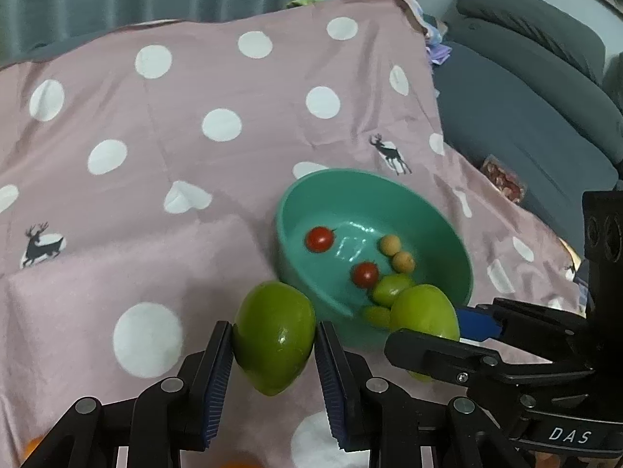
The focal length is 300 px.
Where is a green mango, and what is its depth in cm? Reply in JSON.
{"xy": [273, 331], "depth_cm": 10.6}
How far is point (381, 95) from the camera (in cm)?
52.0
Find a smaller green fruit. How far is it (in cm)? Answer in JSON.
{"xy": [391, 285], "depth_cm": 28.7}
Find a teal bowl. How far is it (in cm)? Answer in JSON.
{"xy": [364, 207], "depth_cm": 35.8}
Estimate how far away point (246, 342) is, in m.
0.11
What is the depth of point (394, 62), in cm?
50.6
